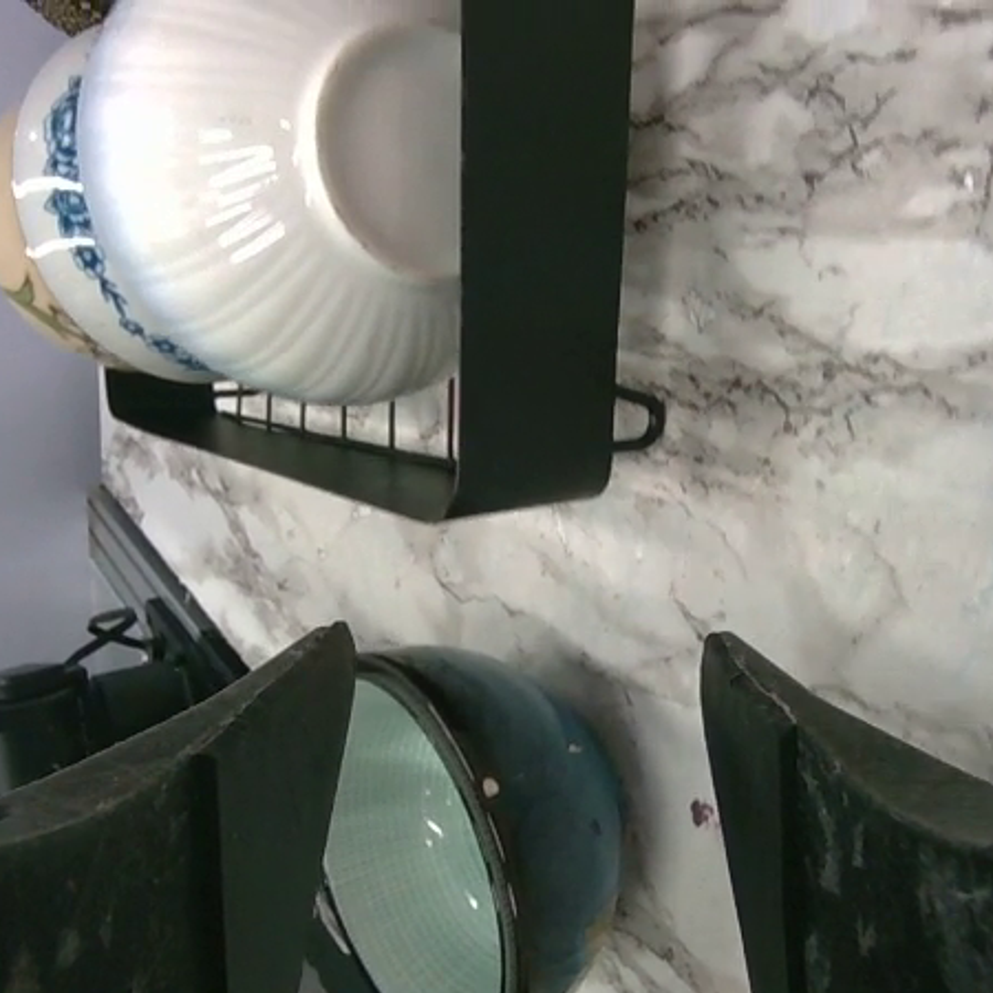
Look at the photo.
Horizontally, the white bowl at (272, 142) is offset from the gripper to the left.
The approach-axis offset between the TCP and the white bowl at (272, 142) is 93 mm.
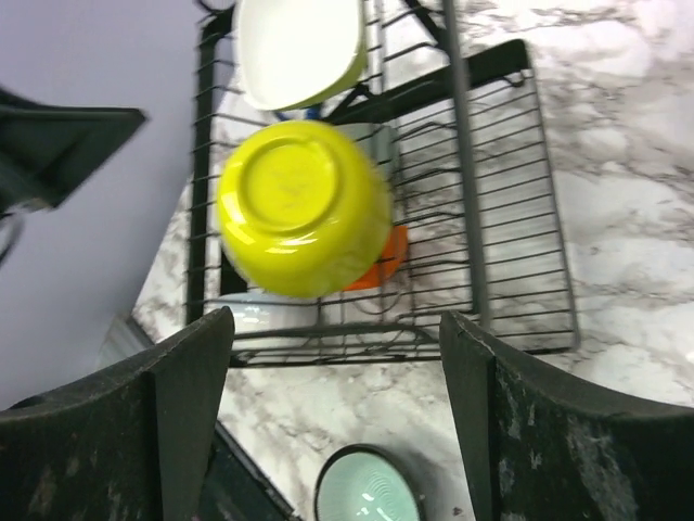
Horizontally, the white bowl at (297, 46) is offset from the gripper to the left.
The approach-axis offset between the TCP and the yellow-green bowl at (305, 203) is 90 mm.
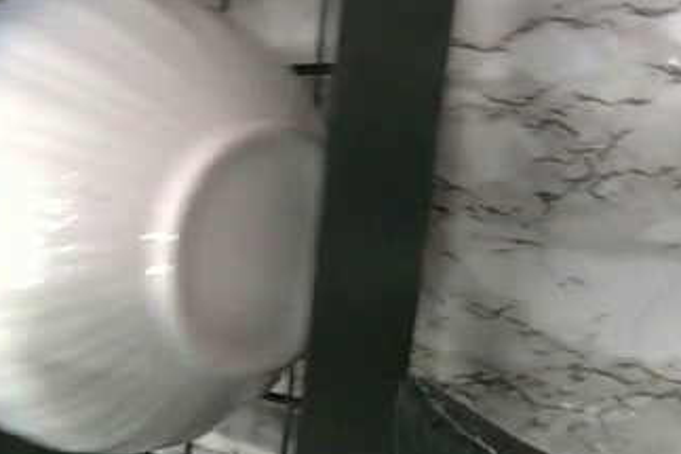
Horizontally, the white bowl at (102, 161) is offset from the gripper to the left.
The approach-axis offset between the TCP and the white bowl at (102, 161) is 39 mm.
